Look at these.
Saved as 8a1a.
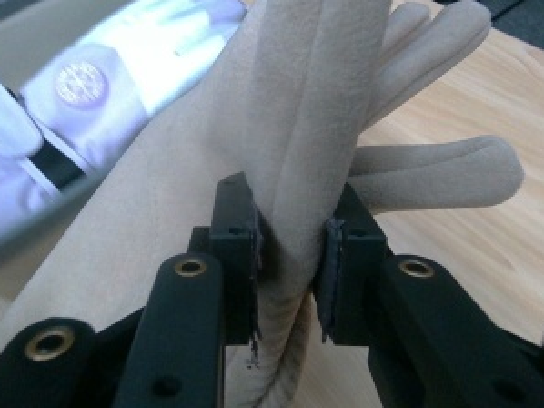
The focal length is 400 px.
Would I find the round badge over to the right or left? Left
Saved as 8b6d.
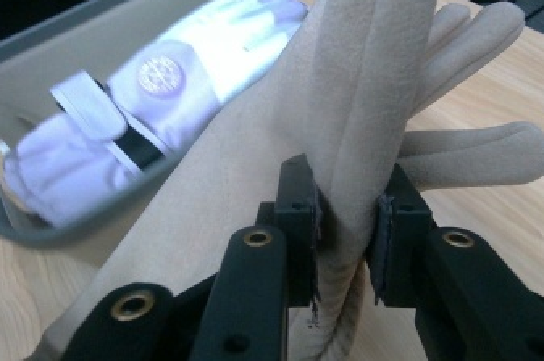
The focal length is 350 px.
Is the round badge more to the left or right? Left
